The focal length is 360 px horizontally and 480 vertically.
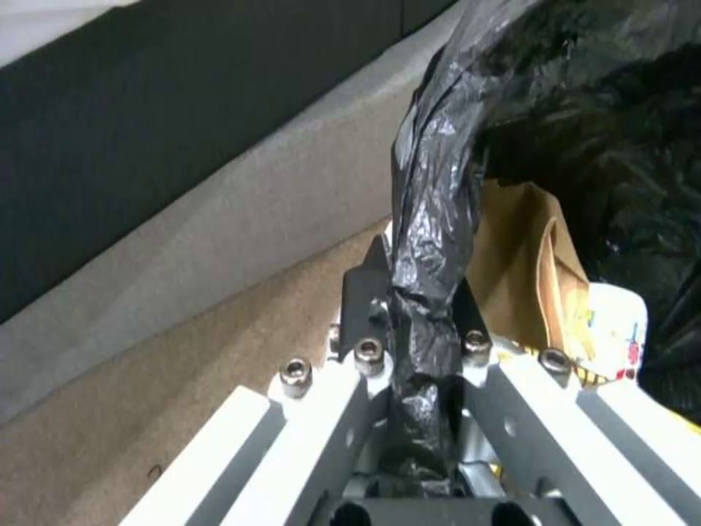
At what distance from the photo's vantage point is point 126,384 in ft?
1.175

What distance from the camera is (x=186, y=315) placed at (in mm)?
382

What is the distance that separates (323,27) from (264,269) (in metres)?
0.197

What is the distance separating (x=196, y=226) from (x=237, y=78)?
0.109m

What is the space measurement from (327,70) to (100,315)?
27.0cm

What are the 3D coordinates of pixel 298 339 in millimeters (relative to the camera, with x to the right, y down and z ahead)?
(-54, 58, 384)

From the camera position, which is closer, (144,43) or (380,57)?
(144,43)

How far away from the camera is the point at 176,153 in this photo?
0.275 meters

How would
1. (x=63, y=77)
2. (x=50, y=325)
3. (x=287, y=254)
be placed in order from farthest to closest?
(x=287, y=254), (x=50, y=325), (x=63, y=77)

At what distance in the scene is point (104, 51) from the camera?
8.42 inches

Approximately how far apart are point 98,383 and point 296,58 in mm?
310

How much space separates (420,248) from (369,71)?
0.306 m

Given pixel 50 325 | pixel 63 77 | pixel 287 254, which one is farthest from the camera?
pixel 287 254

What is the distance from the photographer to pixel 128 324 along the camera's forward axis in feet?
1.136

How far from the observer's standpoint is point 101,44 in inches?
8.30

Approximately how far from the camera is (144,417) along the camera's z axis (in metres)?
0.345

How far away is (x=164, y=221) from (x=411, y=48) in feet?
0.940

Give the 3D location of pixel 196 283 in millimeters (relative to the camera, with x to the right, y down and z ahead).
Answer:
(-156, 12, 363)

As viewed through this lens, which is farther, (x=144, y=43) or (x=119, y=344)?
(x=119, y=344)

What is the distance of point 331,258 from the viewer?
0.432 meters

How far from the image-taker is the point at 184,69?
251mm

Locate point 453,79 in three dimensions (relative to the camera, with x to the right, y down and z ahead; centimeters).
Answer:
(3.2, -4.3, 11.0)

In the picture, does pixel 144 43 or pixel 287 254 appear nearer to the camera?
pixel 144 43
